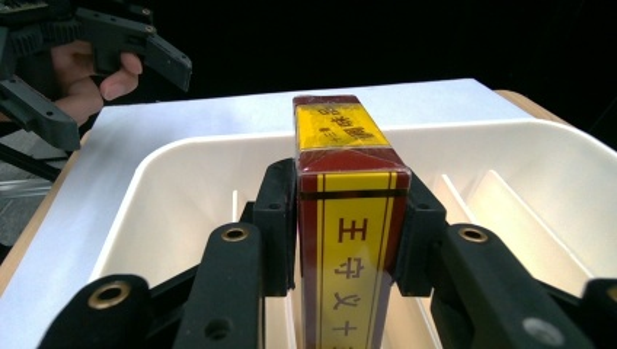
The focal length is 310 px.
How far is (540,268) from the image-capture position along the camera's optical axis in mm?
149

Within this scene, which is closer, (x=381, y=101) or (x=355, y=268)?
(x=355, y=268)

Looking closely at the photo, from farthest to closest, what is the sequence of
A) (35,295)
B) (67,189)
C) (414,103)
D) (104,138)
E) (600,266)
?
1. (414,103)
2. (104,138)
3. (67,189)
4. (35,295)
5. (600,266)

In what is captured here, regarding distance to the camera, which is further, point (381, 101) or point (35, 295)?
point (381, 101)

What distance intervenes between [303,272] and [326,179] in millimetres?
29

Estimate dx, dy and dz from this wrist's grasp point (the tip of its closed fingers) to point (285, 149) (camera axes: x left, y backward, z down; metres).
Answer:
(0.019, -0.052, -0.017)

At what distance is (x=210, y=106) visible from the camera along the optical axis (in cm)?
36.3

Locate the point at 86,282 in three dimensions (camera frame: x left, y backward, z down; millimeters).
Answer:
(136, -194, 68)

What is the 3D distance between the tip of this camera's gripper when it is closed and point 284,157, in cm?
5.9

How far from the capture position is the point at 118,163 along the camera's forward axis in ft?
0.932

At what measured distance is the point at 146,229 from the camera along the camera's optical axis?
142mm

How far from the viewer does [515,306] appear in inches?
2.02

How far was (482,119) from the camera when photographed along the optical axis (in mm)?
333

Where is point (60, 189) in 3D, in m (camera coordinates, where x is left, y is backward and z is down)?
(0.204, -0.259, 0.013)

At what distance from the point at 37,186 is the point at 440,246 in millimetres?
1307

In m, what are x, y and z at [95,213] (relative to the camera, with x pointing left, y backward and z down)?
(0.161, -0.239, 0.030)

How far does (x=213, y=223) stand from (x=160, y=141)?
164 mm

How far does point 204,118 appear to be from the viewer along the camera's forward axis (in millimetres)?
344

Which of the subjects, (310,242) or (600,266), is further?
(600,266)

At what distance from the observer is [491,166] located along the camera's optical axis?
0.594ft

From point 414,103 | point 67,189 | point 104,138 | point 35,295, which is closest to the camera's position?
point 35,295

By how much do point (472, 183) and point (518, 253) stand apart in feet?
0.148

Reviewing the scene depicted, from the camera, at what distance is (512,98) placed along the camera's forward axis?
40.3 cm

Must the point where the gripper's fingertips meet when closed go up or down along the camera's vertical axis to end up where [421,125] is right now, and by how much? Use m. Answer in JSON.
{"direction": "up", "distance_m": 0.029}

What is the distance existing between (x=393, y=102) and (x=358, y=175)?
0.319m

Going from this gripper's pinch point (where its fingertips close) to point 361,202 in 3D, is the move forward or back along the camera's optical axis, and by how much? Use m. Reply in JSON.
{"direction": "back", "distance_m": 0.035}
